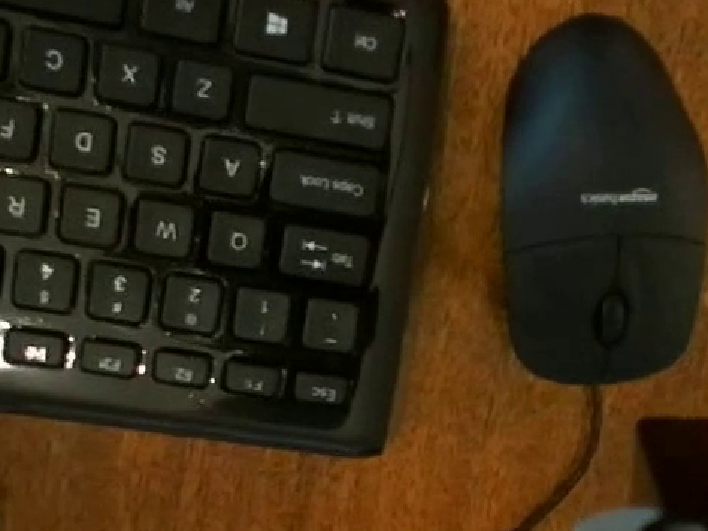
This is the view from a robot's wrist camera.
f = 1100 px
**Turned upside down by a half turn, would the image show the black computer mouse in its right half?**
No

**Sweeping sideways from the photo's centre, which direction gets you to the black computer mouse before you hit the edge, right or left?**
Right

